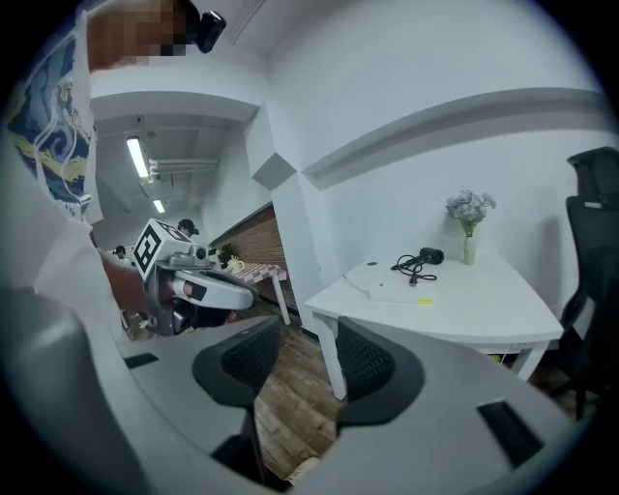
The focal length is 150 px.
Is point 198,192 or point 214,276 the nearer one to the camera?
point 214,276

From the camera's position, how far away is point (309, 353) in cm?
117.3

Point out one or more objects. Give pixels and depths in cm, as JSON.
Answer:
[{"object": "dryer", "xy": [431, 256], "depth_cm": 60.7}]

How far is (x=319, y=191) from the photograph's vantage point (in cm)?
115.5

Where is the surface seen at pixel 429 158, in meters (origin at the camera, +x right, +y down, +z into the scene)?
(0.656, -0.471, 0.593)

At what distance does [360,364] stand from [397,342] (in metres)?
0.029

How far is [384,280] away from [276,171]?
1077 mm

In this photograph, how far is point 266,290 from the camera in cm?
235.0

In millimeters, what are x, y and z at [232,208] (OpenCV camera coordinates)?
(-1341, -630, 2344)

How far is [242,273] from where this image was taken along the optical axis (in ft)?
5.139

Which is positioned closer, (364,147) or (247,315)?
(364,147)

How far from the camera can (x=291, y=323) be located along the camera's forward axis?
67.75 inches

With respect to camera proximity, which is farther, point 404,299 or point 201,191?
point 201,191

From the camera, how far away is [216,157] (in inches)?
104.70

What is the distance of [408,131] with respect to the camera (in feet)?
2.031

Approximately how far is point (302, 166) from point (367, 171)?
474 millimetres

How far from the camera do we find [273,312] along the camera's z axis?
2058mm

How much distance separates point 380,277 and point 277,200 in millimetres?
1064
